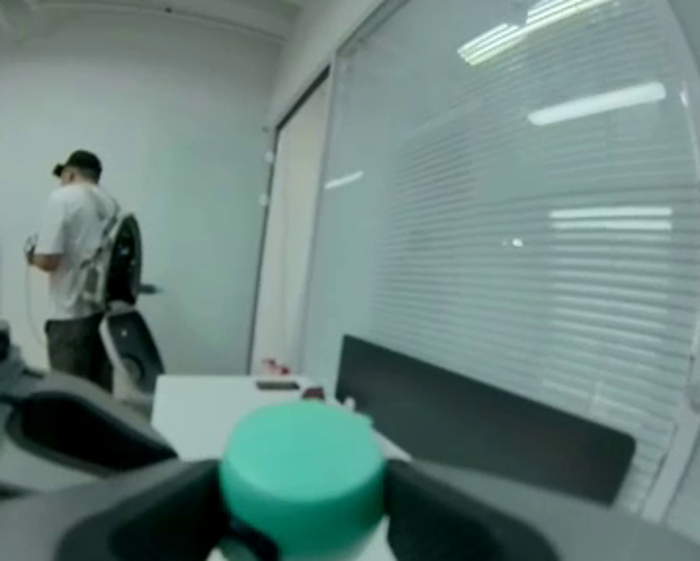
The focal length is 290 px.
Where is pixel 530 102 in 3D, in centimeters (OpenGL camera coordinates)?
(40.5, 39.5, -57.8)

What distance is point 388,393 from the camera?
76.7 cm

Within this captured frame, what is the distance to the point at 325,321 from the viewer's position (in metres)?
1.172

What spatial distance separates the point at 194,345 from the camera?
196.9 centimetres

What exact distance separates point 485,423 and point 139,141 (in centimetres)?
262.8

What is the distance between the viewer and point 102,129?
5.510 ft

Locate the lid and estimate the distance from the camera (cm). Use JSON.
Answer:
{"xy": [298, 487], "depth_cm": 6.9}

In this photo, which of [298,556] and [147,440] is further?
[147,440]

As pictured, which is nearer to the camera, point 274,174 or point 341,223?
point 341,223

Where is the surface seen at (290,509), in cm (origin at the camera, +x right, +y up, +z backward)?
(-1.4, -6.3, -6.5)

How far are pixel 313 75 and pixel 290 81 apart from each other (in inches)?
23.92

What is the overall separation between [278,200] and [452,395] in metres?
2.101

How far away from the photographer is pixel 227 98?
2187 mm

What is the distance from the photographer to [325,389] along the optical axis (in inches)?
42.96

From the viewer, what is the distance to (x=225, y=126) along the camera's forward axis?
214.9cm

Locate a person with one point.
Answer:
(81, 292)

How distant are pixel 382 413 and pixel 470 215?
1.837 ft

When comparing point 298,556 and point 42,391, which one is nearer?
point 298,556

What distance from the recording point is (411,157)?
893 mm
